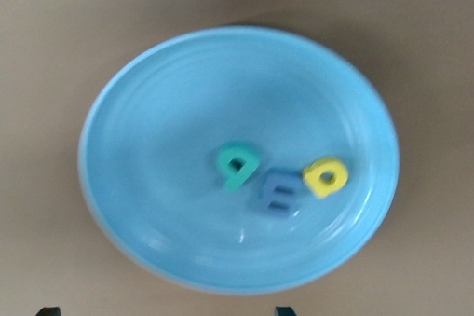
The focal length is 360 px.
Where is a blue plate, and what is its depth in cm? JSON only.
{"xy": [169, 110], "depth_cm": 22.5}
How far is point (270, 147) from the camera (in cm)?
23.1
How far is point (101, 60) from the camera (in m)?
0.217
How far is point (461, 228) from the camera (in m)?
0.253
